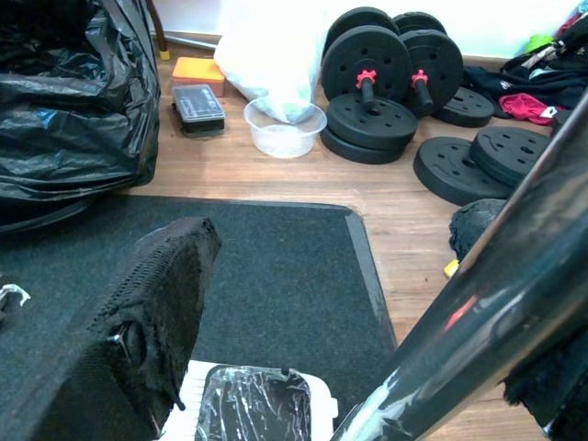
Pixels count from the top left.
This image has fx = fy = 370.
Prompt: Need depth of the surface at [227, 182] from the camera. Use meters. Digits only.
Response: 0.674

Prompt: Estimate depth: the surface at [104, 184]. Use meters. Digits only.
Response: 0.490

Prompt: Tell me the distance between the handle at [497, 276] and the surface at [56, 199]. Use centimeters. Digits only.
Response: 51.4

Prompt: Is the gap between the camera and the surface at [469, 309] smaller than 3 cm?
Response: No.

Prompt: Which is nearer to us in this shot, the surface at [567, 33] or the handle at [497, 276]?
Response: handle at [497, 276]

